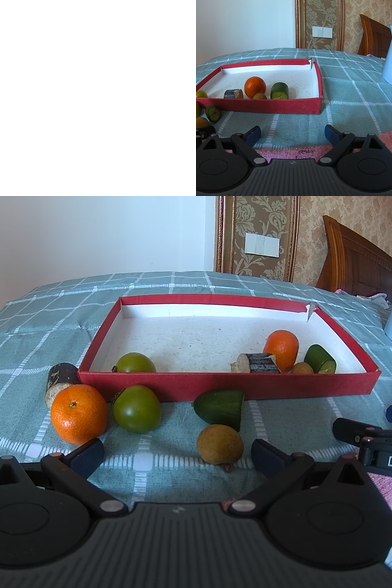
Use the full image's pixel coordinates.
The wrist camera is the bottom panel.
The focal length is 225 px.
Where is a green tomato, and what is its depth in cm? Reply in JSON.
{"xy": [135, 362], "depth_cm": 17.3}
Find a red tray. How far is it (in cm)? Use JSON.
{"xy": [224, 385], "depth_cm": 16.7}
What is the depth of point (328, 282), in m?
0.829
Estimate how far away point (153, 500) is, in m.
0.121
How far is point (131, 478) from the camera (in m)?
0.132
